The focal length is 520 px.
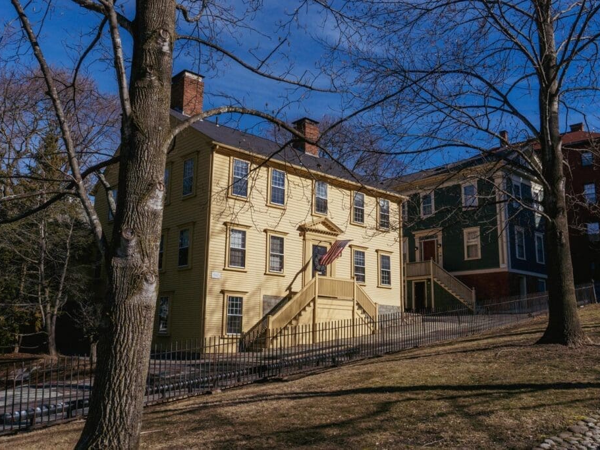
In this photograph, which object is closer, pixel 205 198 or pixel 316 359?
pixel 316 359

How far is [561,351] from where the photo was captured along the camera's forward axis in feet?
36.7

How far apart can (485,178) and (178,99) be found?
17541 mm

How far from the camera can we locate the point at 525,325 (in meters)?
18.6

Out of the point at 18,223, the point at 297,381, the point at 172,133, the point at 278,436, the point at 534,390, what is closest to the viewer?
the point at 172,133

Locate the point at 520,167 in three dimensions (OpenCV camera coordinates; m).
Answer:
(5.47, -1.42, 12.90)

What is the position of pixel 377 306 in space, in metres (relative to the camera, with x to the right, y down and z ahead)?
(3.75, 3.97, 25.30)

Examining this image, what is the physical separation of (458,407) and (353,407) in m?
1.65

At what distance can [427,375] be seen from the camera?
411 inches

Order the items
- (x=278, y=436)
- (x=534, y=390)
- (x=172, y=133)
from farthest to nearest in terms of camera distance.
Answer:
(x=534, y=390) → (x=278, y=436) → (x=172, y=133)

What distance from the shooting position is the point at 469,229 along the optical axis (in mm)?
33771

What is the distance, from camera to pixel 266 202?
22419 mm

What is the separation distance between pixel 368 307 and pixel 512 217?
38.1ft

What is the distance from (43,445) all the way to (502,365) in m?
8.54

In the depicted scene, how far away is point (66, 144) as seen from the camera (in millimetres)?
5023

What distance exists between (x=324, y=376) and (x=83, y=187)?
8640mm

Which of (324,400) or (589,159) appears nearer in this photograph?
(324,400)

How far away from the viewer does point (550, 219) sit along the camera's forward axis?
12.4 m

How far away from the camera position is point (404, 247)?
36.7 m

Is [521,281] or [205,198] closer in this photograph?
[205,198]

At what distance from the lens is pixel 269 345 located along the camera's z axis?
67.2 feet

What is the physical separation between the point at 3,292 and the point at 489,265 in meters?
26.4

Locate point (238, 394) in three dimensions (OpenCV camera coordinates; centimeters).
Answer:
(-132, 365, 1118)
